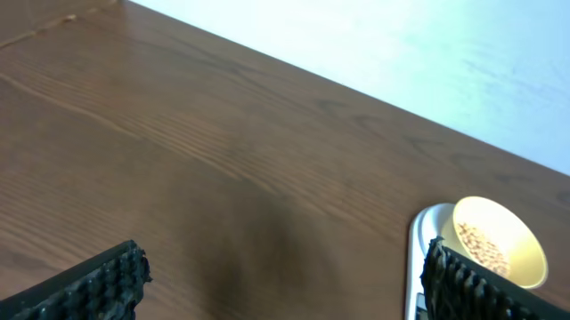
Which way is the pale yellow bowl at column 477, row 212, left or right of the gripper jaws?
right

Which way is the scale at column 426, row 227, left or right of the gripper jaws?
right

if the hand moves 34 centimeters straight ahead, does it still fall short of the pale yellow bowl at column 477, row 212
Nope.

